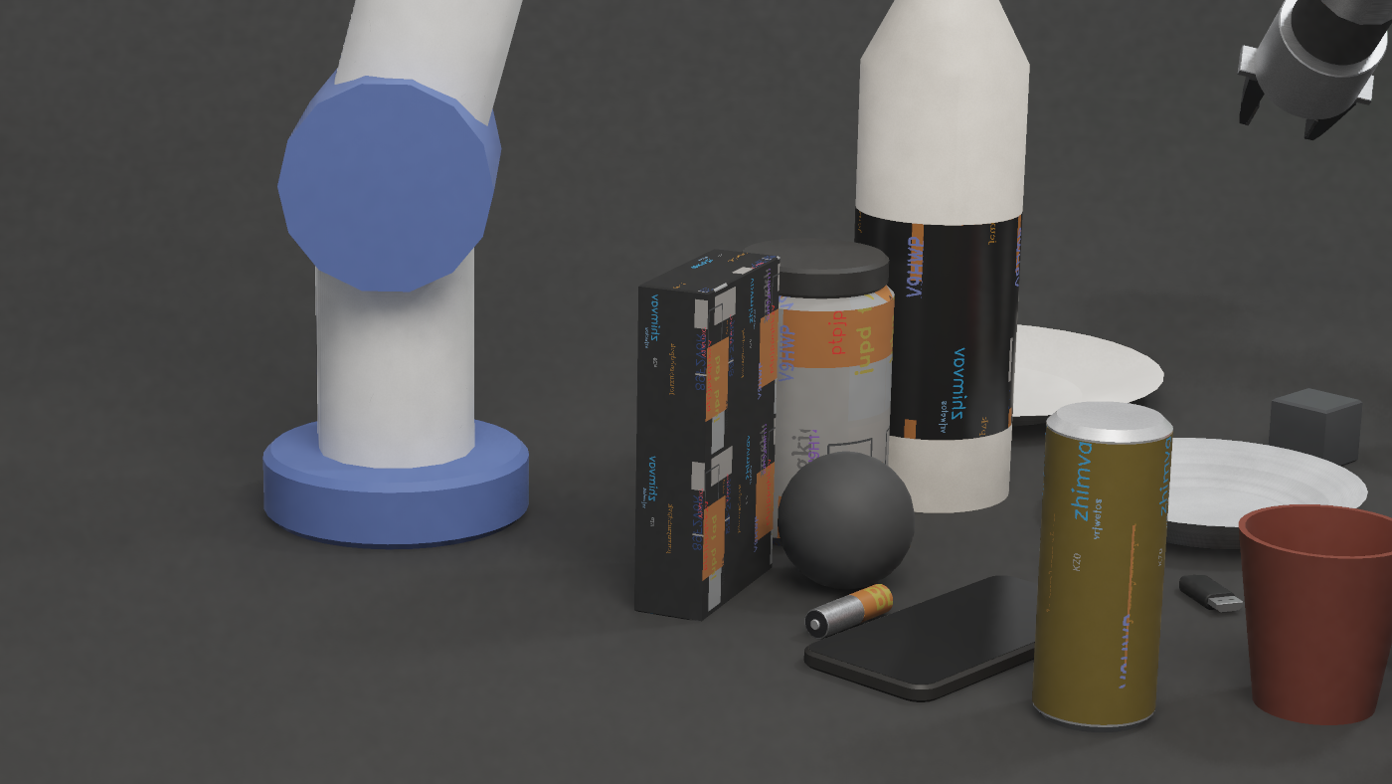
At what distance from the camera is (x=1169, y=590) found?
141.6cm

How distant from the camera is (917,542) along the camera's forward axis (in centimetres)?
148.1

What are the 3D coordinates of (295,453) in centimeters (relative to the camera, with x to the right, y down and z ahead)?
(-20.6, 3.1, 149.3)

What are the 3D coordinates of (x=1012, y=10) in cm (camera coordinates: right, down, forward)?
(37.6, -45.3, 344.0)

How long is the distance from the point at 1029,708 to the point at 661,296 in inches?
9.89

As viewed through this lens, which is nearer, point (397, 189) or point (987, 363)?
point (397, 189)

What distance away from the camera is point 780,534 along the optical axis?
1401mm

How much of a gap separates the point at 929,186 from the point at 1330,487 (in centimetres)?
27.1

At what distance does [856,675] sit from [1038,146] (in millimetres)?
1356

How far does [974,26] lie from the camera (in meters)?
1.477

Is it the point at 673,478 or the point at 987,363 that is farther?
the point at 987,363

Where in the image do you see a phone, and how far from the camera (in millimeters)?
[937, 642], 1315 millimeters

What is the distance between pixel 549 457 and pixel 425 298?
7.57 inches

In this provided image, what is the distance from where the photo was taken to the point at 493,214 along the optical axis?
2.249 m

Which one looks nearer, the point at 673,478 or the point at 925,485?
the point at 673,478

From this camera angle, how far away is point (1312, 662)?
123.7 cm

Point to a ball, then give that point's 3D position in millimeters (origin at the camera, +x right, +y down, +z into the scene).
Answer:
[846, 520], at (71, 61, 1372)

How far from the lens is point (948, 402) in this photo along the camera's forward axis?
1.514m

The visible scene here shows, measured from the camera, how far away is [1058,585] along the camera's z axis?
1224 millimetres
